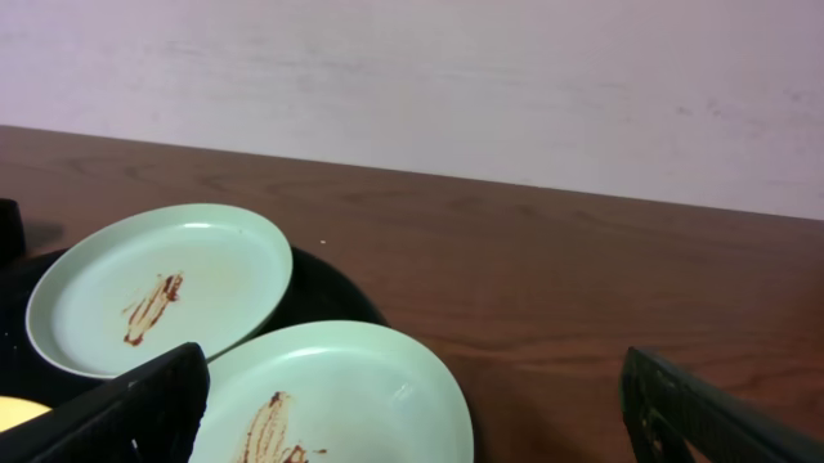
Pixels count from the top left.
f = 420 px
Operator: I need the plate at [173, 281] at the tray at [322, 297]. Do I move it left or right in the picture? Format: JSON
Robot: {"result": "right"}
Operator: Determine whether a 50 centimetres forward translation of the gripper leaves the fingertips short of the point level with the plate at [173, 281]. Format: JSON
Robot: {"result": false}
